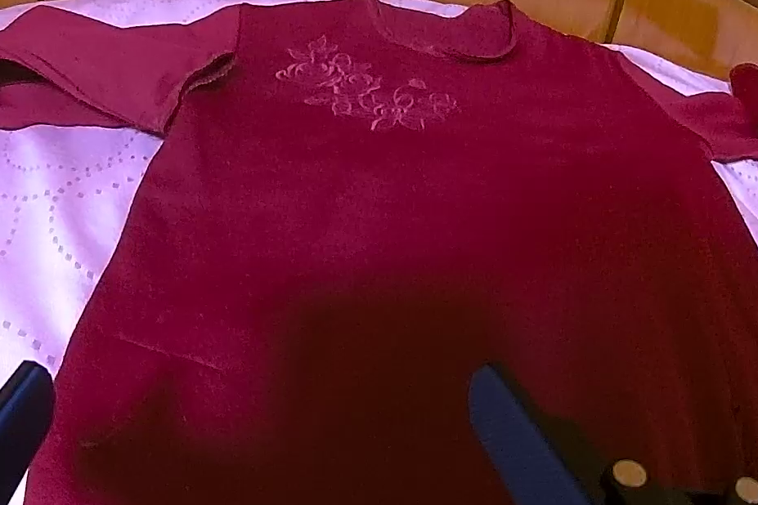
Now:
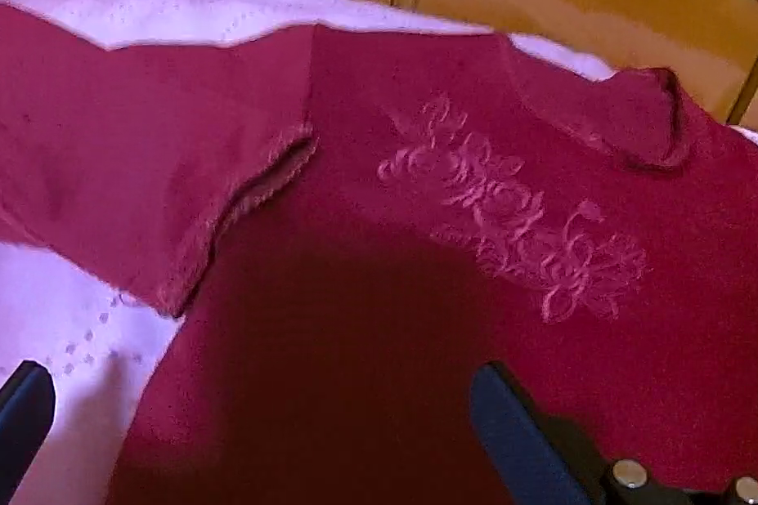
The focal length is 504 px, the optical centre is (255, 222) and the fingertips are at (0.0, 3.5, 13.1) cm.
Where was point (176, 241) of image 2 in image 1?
[160, 103]
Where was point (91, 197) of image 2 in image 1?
[119, 91]
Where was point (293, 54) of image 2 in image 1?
[227, 22]
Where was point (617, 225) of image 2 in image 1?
[438, 90]
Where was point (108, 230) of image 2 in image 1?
[128, 101]
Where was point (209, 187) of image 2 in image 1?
[177, 81]
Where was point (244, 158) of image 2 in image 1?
[195, 67]
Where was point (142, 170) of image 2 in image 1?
[143, 76]
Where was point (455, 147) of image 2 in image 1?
[327, 61]
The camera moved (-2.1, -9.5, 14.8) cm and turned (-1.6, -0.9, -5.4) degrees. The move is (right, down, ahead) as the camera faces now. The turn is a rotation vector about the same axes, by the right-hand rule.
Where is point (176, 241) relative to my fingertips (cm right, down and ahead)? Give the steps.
In image 1: (160, 103)
Lens distortion: small
Without the rotation = (160, 103) rotated by (1.6, 0.9, 5.4) degrees = (180, 80)
Shift in y = 80 - 241 = -161 px
Pixels from centre = 80 - 222 = -142 px
Depth = (focal length · move down - pixels from centre · move ahead) / shift = (504 · (-9.5) - (-142) · 14.8) / (-161) = (-4788 - (-2101.6)) / (-161) = -2686.4 / (-161) = 16.7 cm
Right of the camera = (x - centre x) · depth / focal length = (176 - 255) · 16.7 / 504 = -2.6 cm
Down from the camera = (y - centre y) · depth / focal length = (241 - 222) · 16.7 / 504 = 0.6 cm
From the fingertips = (right, down, depth) - fingertips = (-2.6, 0.6, 16.7) - (0.0, 3.5, 13.1) = (-2.6, -2.9, 3.6) cm
If I closed now, would that point be between the fingertips? no
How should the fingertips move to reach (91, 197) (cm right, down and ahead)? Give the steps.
In image 1: (119, 91)
Lens distortion: too large to triangulate
Estimated depth ≈ 16.5 cm
Right of the camera ≈ -5.6 cm
Down from the camera ≈ -0.8 cm
From the fingertips = (right, down, depth) - fingertips = (-5.6, -0.8, 16.5) - (0.0, 3.5, 13.1) = (-5.6, -4.3, 3.4) cm
If I closed now, would that point be between the fingertips? no
